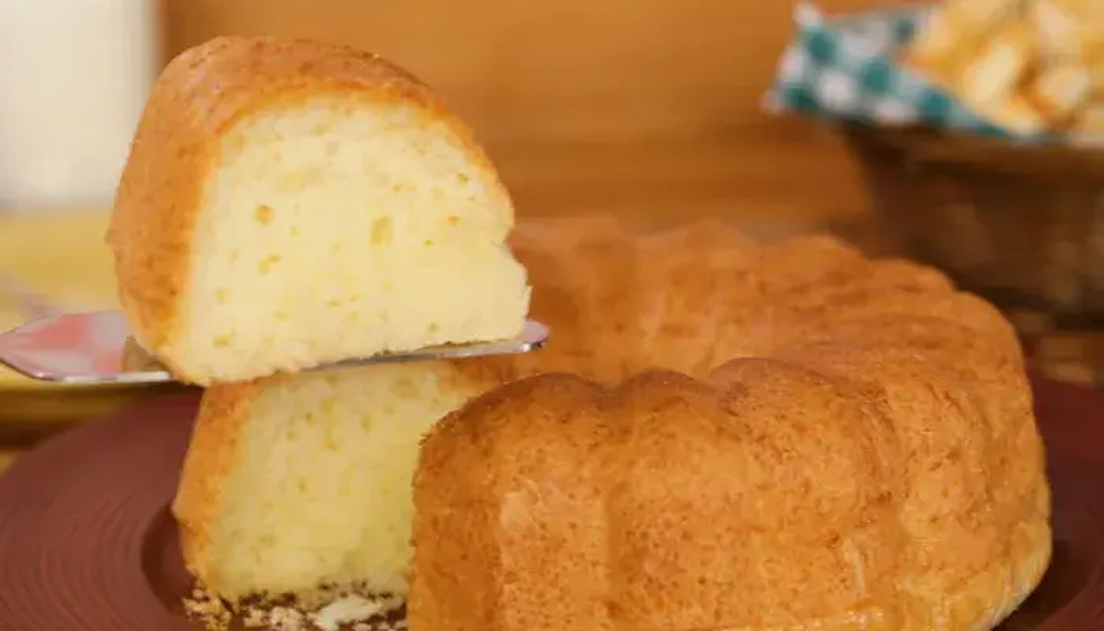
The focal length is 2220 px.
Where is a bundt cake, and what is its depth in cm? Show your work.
Position in the image: (655, 453)
Opposite edges: (182, 485), (1033, 428)
Size in the image = √((1033 - 182)² + (485 - 428)²) = 853 px
Real size ≈ 23.5 cm
Distance = focal length · real size / size in the image = 2220 · 23.5 / 853 = 61.2 cm
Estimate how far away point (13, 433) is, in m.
0.75
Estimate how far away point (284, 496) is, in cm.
67.7
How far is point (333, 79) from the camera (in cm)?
60.1
